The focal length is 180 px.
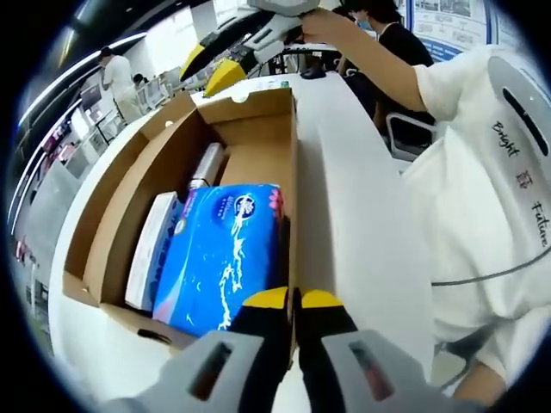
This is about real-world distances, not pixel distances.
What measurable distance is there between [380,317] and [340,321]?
0.11m

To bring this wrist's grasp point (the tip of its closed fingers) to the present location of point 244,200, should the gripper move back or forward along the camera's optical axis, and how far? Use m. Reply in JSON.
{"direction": "forward", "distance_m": 0.022}

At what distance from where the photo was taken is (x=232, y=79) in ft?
0.45

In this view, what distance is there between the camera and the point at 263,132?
10.61 inches

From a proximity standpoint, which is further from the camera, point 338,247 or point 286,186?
point 286,186

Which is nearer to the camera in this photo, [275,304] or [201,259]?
[275,304]

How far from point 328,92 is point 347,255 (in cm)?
45.4

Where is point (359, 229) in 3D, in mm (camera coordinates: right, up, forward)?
(78, -21, 189)

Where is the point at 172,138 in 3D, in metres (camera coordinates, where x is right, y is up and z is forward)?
(-0.147, 0.091, 0.182)

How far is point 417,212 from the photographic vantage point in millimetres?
196

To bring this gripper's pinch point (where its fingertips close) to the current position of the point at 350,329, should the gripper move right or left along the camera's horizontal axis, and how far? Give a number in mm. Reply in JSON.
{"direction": "right", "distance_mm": 28}

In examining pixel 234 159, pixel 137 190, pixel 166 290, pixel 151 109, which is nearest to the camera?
pixel 166 290

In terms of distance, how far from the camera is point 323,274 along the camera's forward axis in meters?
0.17

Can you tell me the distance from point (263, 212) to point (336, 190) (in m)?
0.12

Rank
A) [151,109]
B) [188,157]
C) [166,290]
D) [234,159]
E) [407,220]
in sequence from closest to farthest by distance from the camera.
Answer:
[166,290]
[407,220]
[188,157]
[234,159]
[151,109]

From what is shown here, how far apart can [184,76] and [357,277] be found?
11.78 inches

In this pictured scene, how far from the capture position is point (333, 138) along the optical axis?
28.5 centimetres

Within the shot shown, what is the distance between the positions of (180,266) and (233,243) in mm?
50

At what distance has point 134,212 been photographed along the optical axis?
0.425 ft

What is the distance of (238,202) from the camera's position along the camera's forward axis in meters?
0.14

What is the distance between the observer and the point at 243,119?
0.814 ft

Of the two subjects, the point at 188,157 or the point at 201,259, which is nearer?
the point at 201,259

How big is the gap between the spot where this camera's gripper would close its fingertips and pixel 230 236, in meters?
0.05

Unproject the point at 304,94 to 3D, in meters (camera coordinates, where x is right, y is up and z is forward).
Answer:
(0.042, 0.318, 0.421)

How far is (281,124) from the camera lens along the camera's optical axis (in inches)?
10.10

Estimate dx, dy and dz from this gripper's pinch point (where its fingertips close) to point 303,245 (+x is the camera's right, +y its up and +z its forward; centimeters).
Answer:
(1.8, 1.4, 6.2)

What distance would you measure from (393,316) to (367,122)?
34.0 centimetres
